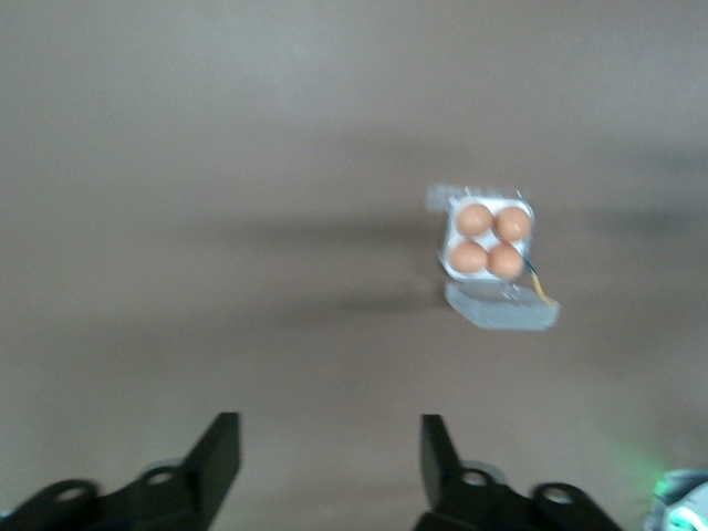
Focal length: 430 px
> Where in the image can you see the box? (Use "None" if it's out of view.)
[489, 242]
